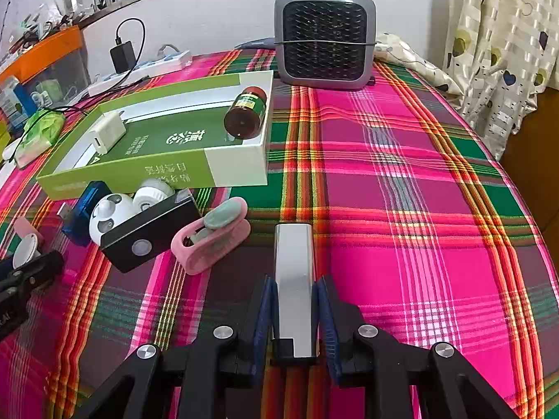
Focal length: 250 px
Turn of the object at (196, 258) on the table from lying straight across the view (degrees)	38°
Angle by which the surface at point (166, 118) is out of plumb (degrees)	87°
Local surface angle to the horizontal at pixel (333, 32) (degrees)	85°
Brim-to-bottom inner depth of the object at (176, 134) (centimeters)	3.2 cm
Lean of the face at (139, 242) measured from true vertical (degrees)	12°
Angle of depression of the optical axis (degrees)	49°
